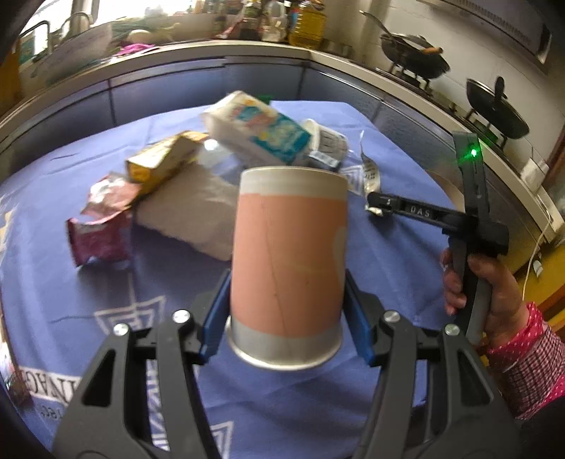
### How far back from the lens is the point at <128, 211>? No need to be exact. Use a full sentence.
The point at <128, 211> has a depth from the camera of 15 centimeters.

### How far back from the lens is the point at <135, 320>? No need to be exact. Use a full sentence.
The point at <135, 320> has a depth from the camera of 14 centimeters.

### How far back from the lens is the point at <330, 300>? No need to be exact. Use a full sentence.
The point at <330, 300> has a depth from the camera of 9 centimeters.

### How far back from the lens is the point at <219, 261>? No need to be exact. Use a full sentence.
The point at <219, 261> has a depth from the camera of 20 centimeters.

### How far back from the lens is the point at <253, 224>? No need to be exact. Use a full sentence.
The point at <253, 224> has a depth from the camera of 8 centimeters.

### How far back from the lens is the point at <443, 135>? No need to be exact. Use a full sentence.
The point at <443, 135> has a depth from the camera of 49 centimeters.

